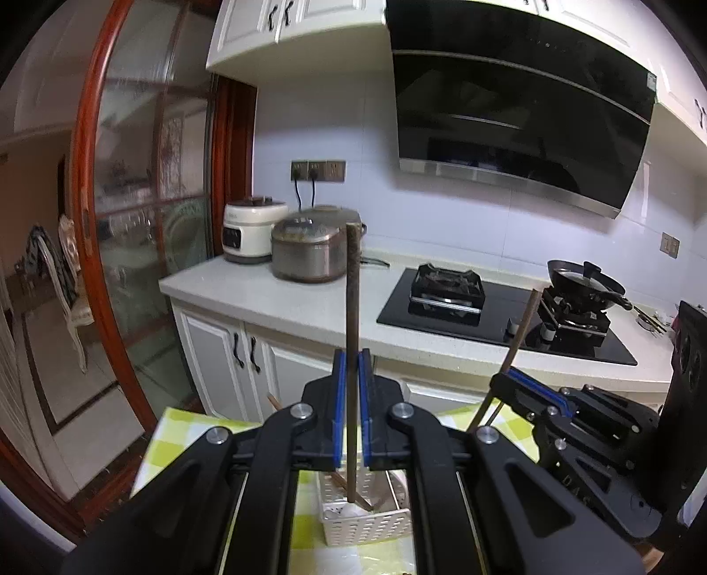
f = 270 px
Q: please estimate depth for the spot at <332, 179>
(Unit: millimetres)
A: 1075mm from the camera.
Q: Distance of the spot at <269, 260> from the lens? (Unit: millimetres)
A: Its depth is about 1006mm.
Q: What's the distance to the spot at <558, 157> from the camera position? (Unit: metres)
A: Roughly 0.618m from the viewpoint.
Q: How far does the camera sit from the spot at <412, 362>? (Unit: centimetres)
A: I'd estimate 55.7cm.
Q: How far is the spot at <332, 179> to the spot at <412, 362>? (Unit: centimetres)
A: Straight line: 83.5cm.
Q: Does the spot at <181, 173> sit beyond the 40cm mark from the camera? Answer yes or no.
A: Yes.
